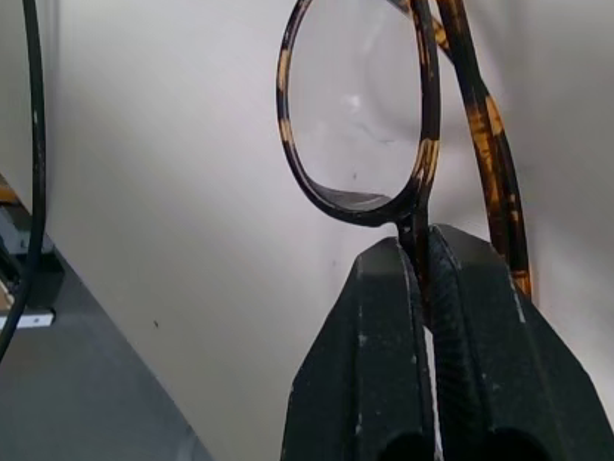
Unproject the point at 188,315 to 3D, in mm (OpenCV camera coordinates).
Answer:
(-38, 28, 195)

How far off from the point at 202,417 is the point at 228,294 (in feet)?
0.132

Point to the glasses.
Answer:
(359, 93)

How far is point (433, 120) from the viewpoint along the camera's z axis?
0.096m

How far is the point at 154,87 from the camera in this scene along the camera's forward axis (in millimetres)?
212

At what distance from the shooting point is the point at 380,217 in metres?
0.103

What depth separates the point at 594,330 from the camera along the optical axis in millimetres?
112

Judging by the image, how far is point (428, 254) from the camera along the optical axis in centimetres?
9.5

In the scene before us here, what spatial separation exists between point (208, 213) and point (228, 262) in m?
0.018

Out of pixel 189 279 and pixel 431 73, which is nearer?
pixel 431 73

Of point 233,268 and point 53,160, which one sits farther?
point 53,160

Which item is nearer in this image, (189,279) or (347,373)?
(347,373)

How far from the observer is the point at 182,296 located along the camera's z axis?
7.78 inches

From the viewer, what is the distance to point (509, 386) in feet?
0.201

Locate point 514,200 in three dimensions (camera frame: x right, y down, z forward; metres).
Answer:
(0.041, -0.006, 0.112)

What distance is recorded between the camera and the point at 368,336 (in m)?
0.069
